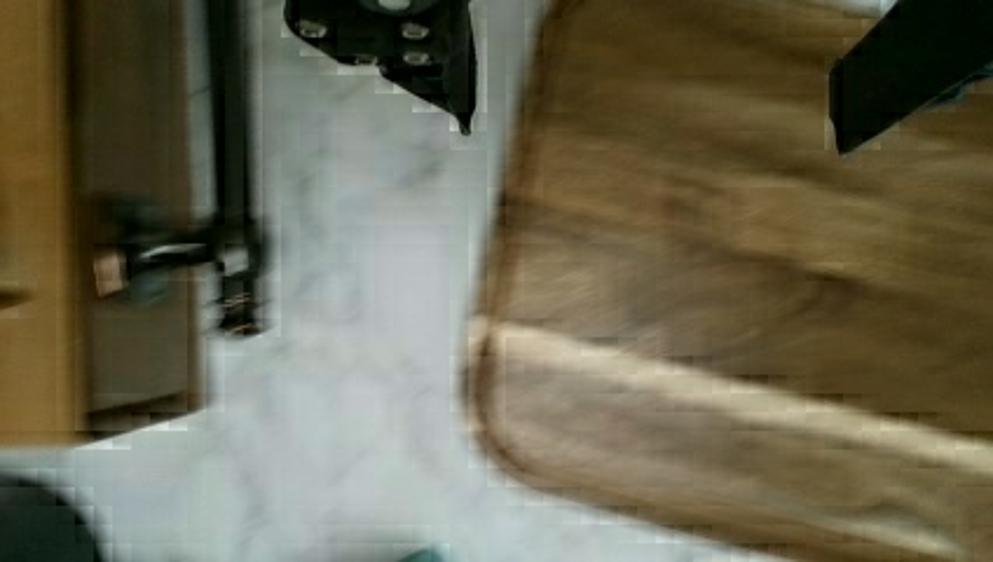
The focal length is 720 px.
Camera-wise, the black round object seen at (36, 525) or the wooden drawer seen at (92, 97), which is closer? the wooden drawer
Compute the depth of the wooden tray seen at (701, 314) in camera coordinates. 16 inches
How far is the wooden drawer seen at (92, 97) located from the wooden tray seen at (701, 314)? 12 inches
